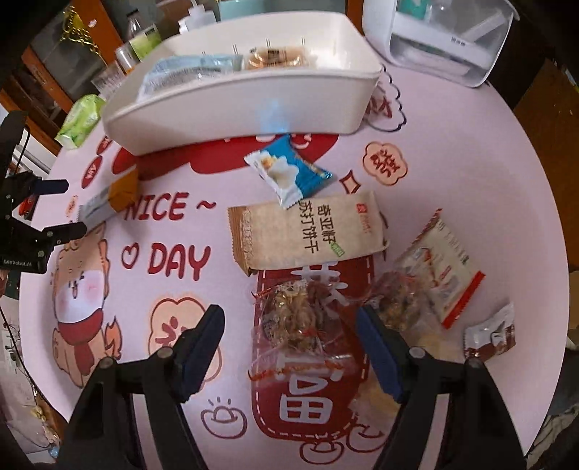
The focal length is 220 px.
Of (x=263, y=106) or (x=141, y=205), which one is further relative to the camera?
(x=141, y=205)

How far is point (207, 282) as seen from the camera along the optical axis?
178 mm

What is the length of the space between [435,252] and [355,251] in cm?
7.1

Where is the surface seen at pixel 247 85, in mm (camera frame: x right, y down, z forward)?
(-35, -134, 143)

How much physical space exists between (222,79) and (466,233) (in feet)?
0.874

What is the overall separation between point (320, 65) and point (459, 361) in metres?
0.416

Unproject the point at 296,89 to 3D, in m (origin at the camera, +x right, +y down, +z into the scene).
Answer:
(0.005, -0.132, 0.148)

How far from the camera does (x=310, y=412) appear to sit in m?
0.144

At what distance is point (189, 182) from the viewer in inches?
8.13

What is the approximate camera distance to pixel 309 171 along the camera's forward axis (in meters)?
0.173

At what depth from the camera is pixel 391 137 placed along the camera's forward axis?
20.7 cm

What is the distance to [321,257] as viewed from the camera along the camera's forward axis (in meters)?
0.162

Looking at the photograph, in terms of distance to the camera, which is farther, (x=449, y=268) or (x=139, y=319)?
(x=139, y=319)

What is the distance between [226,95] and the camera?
15.2cm

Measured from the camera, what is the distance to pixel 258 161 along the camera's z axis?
0.192 metres

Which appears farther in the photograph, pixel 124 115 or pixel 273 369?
pixel 124 115

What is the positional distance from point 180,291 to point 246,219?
0.288 feet

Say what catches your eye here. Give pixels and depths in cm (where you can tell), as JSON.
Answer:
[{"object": "tan cracker pack", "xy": [304, 231], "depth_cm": 17.0}, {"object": "white-and-red pack", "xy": [442, 268], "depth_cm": 15.2}, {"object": "white plastic container", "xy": [449, 40]}, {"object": "white bin", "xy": [232, 105], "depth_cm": 16.5}, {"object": "blue-and-white packet", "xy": [286, 174], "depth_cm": 17.4}, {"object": "small brown packet", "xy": [492, 336]}]
